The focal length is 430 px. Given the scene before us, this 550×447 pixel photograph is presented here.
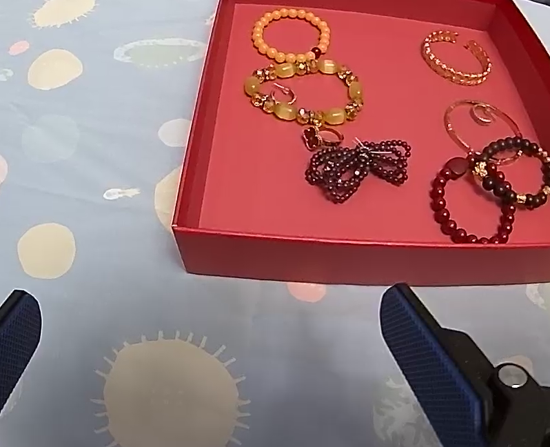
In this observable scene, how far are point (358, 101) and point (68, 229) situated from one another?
192 millimetres

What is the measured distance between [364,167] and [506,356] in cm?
13.3

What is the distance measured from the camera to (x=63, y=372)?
0.572 feet

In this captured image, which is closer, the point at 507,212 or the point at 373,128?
the point at 507,212

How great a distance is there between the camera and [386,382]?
186 mm

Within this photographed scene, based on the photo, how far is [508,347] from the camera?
0.641ft

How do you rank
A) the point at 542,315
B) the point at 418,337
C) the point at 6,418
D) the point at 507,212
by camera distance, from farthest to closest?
the point at 507,212 → the point at 542,315 → the point at 6,418 → the point at 418,337

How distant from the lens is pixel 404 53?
0.299 m

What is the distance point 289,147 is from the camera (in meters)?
0.247

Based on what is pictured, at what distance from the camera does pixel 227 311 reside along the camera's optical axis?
19.8 cm

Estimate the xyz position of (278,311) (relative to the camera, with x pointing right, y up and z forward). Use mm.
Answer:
(3, -42, 200)

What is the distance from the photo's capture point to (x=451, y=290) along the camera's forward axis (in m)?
0.210

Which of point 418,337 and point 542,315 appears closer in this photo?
point 418,337

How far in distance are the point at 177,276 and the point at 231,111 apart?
11.2 centimetres

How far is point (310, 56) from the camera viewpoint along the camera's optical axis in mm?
281

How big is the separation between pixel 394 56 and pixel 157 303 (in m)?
0.241

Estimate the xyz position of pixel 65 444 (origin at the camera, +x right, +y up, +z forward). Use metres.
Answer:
(-0.089, -0.105, 0.158)
